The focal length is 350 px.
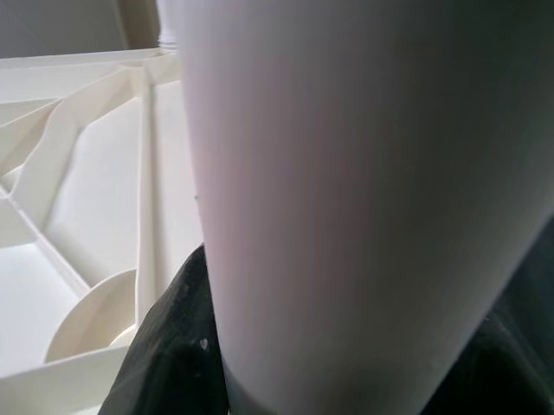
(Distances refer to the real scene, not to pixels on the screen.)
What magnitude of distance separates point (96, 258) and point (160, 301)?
13.5cm

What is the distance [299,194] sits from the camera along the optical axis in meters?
0.050

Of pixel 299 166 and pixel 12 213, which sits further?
pixel 12 213

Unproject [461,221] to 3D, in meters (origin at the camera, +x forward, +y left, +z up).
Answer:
(0.051, -0.028, -0.003)

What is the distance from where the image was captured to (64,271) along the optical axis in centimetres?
17.2

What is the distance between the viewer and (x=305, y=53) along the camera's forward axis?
4.2 cm

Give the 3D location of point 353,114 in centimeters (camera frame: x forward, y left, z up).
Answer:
(4.3, -1.0, 1.1)

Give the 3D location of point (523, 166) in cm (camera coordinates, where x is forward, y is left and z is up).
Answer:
(5.0, -3.6, 0.6)

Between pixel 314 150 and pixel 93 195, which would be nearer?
pixel 314 150

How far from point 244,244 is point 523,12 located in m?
0.048

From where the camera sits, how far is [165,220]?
7.48 inches

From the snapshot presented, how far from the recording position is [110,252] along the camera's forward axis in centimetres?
18.2

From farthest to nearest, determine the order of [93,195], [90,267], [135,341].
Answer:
[93,195] → [90,267] → [135,341]

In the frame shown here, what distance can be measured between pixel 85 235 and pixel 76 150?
0.136 m

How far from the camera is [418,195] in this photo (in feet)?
0.156

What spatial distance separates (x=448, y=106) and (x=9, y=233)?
0.776 ft

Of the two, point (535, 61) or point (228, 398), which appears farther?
point (228, 398)

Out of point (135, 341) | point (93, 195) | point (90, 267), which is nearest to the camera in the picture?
point (135, 341)

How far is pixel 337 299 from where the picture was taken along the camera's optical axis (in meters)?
0.057

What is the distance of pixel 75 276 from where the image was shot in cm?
16.3

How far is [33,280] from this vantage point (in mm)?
175

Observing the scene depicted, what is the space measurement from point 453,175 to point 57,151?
32.5cm

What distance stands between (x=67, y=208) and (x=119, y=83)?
226 mm
